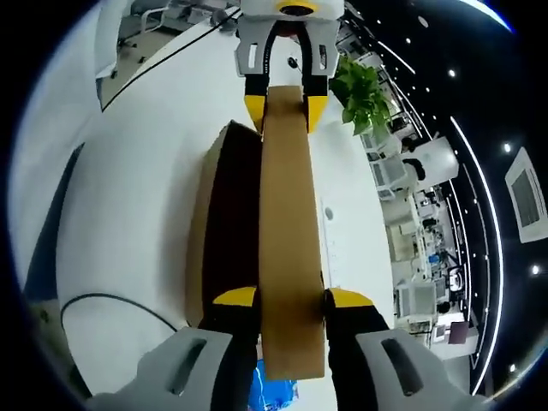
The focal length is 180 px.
The camera is separated from the lid at (291,223) by 11.8 cm.
The picture puts the green plant at (360,94) at a depth of 52.4 cm.
Between point (356,266) and point (179,82), the one closer to the camera is point (179,82).
The straight-line distance between the lid at (291,223) and the green plant at (360,94) is 64.7 cm.
